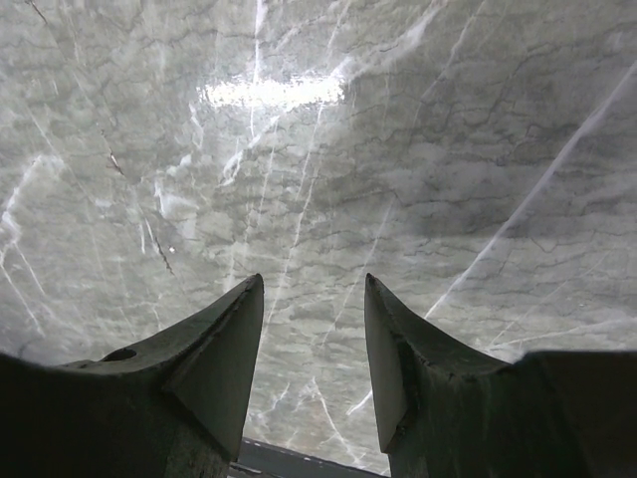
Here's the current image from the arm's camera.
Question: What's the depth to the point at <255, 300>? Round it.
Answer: 13 centimeters.

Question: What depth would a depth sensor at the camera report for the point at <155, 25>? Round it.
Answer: 14 centimeters.

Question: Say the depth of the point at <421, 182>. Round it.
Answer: 15 centimeters.

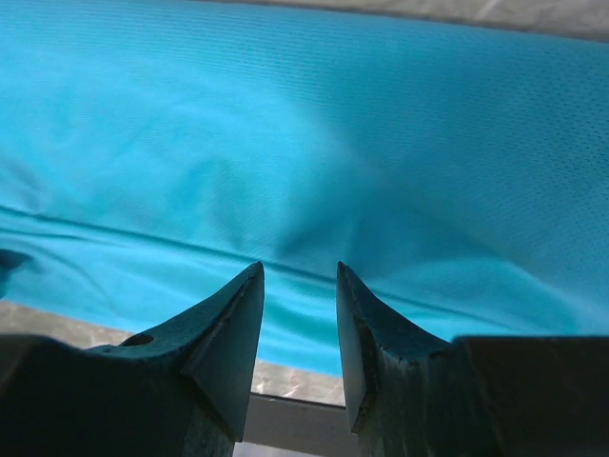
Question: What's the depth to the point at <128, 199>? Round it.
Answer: 17 centimeters.

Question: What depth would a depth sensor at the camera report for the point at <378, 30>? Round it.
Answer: 10 centimeters.

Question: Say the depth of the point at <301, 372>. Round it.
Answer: 27 centimeters.

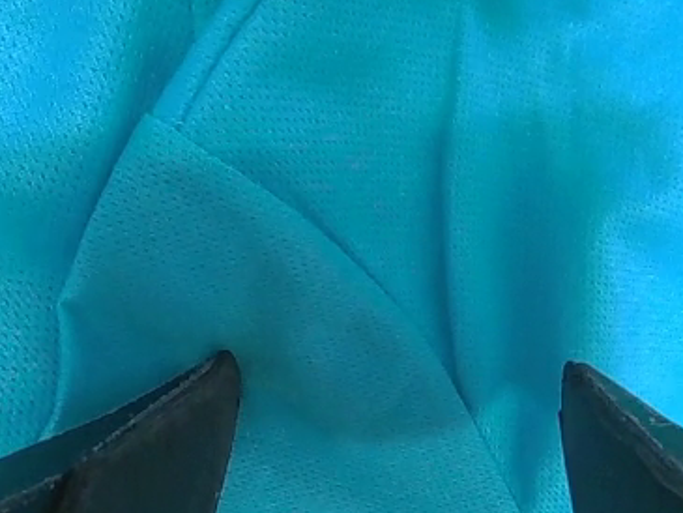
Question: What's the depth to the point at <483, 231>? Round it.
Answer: 16 centimeters.

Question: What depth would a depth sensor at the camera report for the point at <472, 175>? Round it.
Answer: 16 centimeters.

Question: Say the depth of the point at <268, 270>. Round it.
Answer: 15 centimeters.

